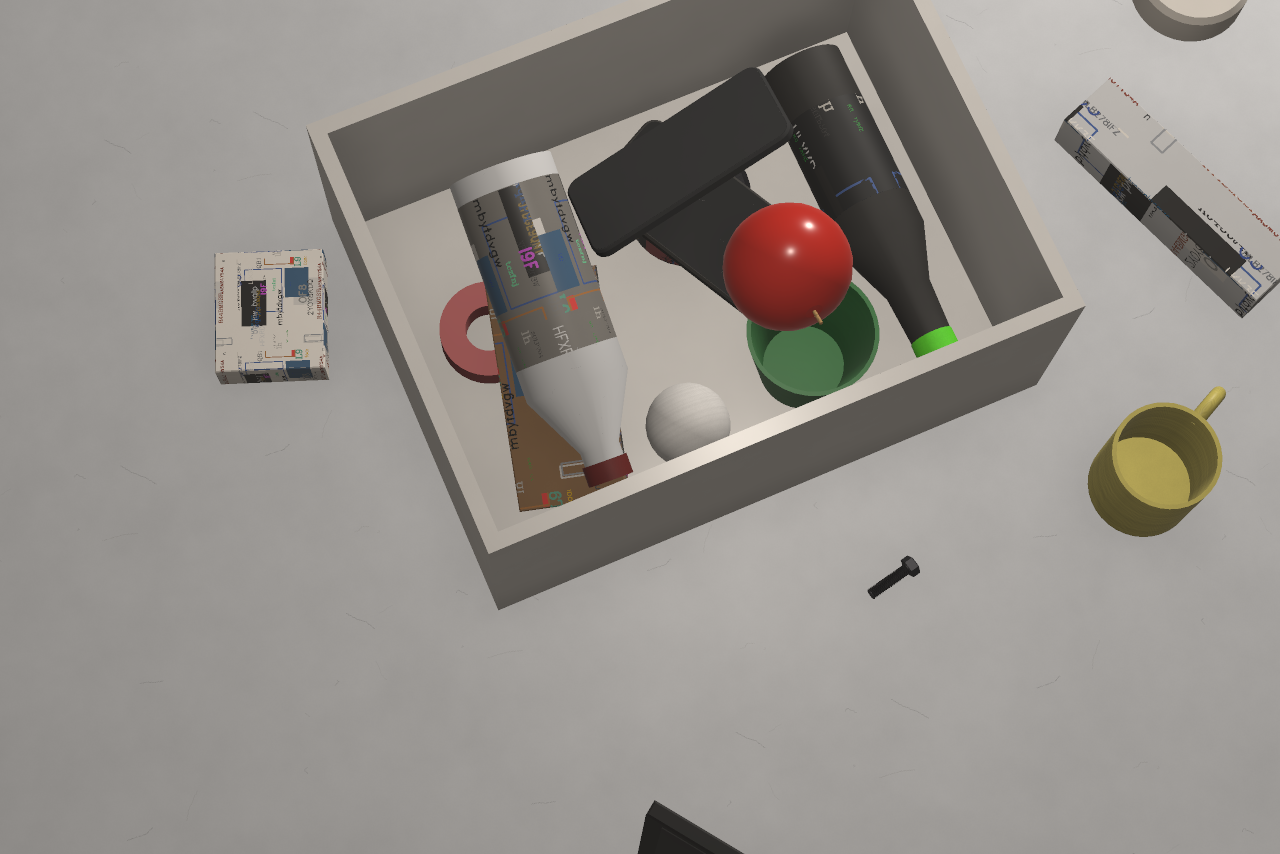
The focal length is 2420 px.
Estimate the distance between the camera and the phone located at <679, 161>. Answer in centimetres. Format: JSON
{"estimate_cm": 156}
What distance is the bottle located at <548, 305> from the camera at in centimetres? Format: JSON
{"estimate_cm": 150}
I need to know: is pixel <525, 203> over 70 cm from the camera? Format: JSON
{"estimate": true}
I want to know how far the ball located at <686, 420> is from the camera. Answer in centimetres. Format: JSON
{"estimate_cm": 159}
